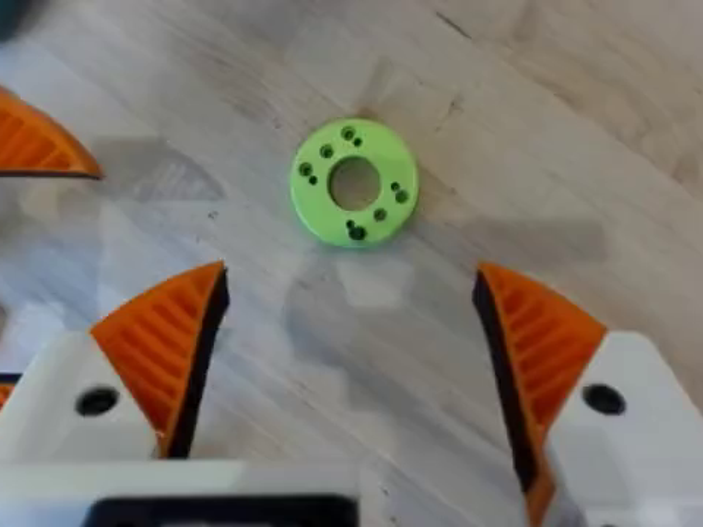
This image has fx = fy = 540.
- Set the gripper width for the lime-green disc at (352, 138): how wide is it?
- 8.8 centimetres
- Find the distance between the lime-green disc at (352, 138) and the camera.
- 38.0 centimetres
